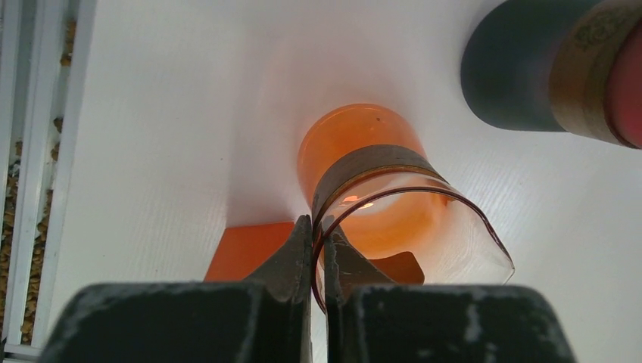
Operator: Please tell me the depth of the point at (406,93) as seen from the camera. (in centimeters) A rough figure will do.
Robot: 23 centimeters
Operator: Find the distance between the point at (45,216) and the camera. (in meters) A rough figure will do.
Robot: 0.25 meters
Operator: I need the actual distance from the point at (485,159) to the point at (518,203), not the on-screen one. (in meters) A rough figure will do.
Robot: 0.06 meters
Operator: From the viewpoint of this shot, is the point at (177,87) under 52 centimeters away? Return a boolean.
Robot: true
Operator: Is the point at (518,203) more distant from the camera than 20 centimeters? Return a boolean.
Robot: true
